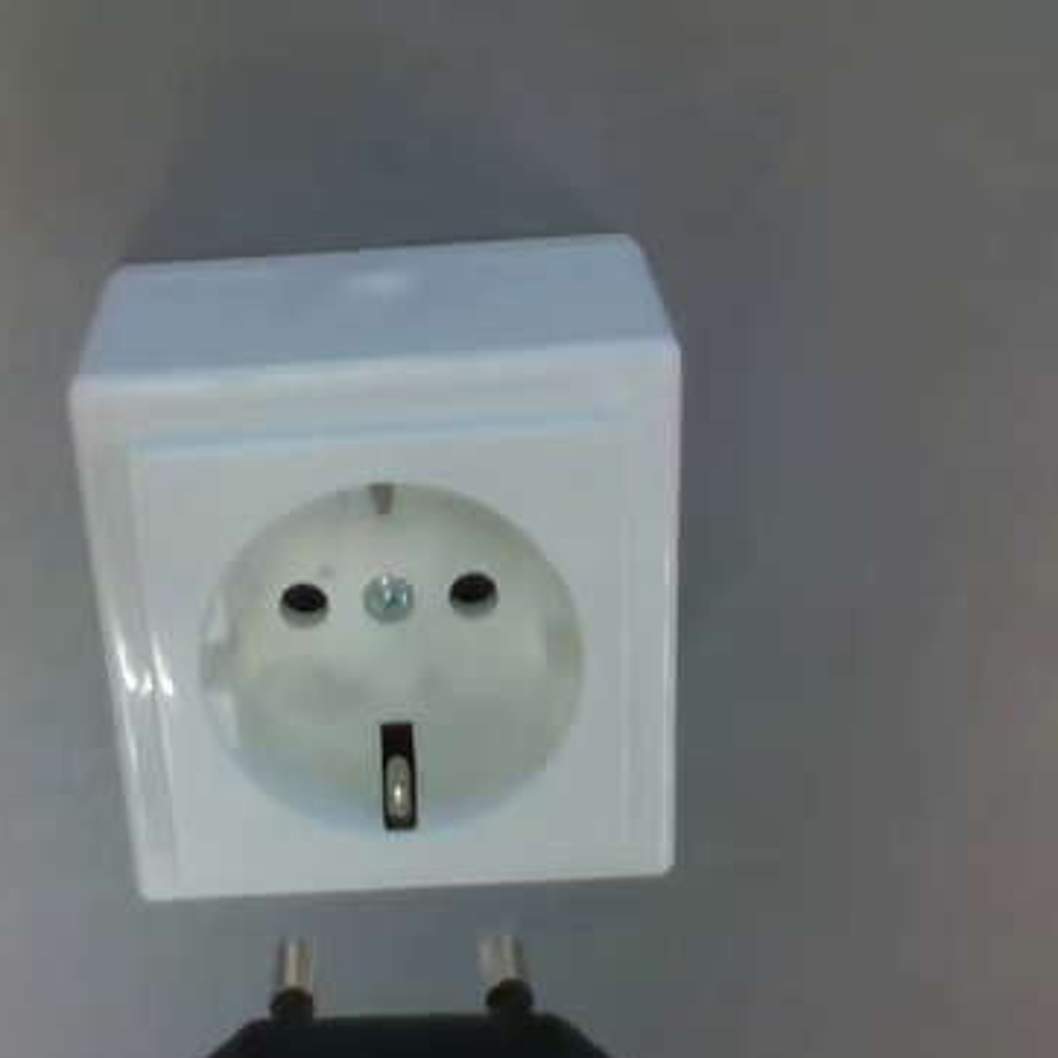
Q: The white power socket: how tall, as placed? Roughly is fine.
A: 2 inches.
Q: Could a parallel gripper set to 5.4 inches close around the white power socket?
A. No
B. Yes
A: B. Yes
